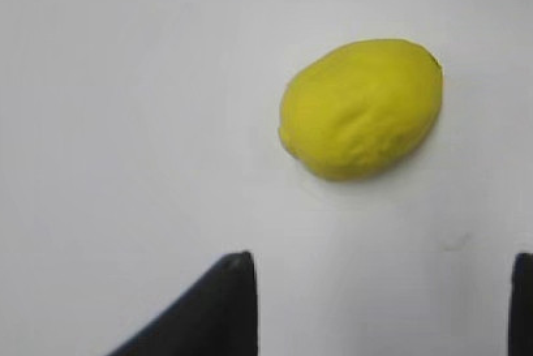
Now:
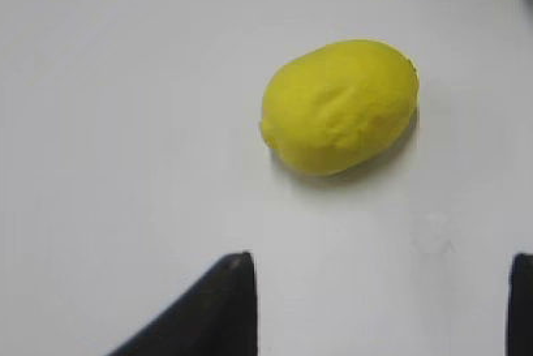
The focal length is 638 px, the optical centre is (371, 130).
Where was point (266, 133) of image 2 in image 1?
[286, 142]
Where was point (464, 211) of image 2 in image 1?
[485, 205]
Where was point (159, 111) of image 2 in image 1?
[175, 95]
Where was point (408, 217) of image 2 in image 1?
[429, 210]
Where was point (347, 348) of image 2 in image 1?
[369, 337]
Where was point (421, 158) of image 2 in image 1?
[443, 148]
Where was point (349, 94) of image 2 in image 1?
[370, 116]
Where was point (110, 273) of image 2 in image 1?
[144, 263]
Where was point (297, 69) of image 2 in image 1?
[315, 82]
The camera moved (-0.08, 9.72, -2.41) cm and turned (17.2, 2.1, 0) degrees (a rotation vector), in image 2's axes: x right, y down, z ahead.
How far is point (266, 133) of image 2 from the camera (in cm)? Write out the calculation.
Same point in image 1: (286, 142)
Lens distortion: small
With the camera's turn undone = (286, 142) rotated by (-17.2, -2.1, 0) degrees = (257, 341)
Parallax in y = 341 - 133 = 208 px
Pixels from centre = 341 - 130 = 211 px
Depth = (focal length * move down - pixels from centre * move ahead) / parallax = (638 * 9.72 - 211 * (-2.41)) / 208 = (6201.36 - (-508.51)) / 208 = 6709.87 / 208 = 32.3 cm
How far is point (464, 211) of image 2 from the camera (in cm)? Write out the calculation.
Same point in image 1: (485, 205)
Lens distortion: small
With the camera's turn undone = (485, 205) rotated by (-17.2, -2.1, 0) degrees = (470, 412)
Parallax in y = 412 - 211 = 201 px
Pixels from centre = 412 - 130 = 282 px
Depth = (focal length * move down - pixels from centre * move ahead) / parallax = (638 * 9.72 - 282 * (-2.41)) / 201 = (6201.36 - (-679.62)) / 201 = 6880.98 / 201 = 34.2 cm
